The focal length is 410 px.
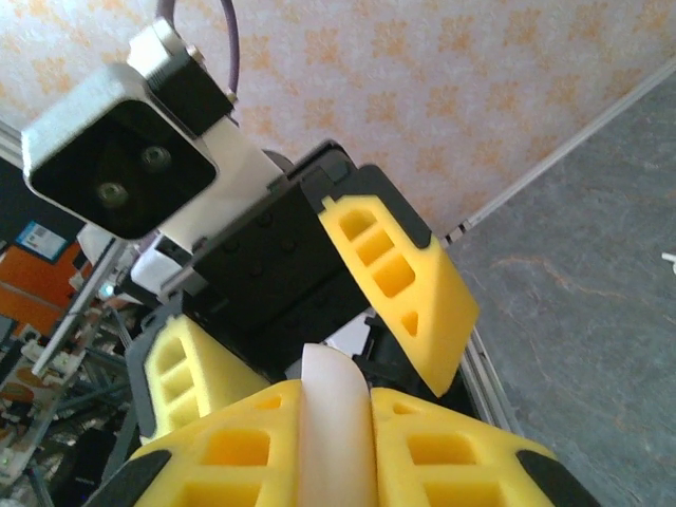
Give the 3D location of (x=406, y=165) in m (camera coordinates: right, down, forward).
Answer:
(0.107, -0.141, 0.689)

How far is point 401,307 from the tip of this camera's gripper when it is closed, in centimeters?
3.2

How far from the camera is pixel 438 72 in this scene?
605 mm

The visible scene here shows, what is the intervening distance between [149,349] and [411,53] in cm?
57.0

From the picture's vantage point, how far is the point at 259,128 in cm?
63.4

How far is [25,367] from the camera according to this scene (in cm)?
276.1

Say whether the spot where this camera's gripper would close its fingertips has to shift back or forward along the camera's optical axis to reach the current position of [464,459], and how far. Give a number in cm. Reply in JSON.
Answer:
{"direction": "back", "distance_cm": 2.3}

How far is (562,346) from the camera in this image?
450 mm

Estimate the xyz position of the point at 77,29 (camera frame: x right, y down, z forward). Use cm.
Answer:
(-34.8, -29.1, 53.8)

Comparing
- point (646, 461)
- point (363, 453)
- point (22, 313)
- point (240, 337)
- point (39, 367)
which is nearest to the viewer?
point (363, 453)

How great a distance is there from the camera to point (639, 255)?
1.448ft

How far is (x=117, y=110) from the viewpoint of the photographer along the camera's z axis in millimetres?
110

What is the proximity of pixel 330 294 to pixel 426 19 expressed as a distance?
0.523m

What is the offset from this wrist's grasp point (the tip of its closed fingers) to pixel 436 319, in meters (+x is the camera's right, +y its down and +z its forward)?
(0.025, -0.017, 0.015)

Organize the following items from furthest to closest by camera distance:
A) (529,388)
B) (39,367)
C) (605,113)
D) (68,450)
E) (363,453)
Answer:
1. (68,450)
2. (39,367)
3. (605,113)
4. (529,388)
5. (363,453)

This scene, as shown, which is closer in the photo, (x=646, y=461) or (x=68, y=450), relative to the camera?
(x=646, y=461)

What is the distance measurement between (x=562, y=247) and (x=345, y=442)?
20.58 inches

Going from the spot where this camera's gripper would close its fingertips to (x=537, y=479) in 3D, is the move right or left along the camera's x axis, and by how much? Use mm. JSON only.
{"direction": "right", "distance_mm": 26}

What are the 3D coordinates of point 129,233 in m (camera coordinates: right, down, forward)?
(-0.071, -0.005, 0.138)

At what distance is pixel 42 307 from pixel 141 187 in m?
4.184

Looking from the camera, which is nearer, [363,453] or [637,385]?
[363,453]

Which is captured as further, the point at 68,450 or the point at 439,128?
the point at 68,450

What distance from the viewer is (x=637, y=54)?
61.0 cm

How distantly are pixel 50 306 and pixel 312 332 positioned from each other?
417.6 centimetres

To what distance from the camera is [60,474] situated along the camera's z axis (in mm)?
2586

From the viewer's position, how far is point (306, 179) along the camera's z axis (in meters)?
0.159

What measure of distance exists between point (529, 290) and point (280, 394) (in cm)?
50.3
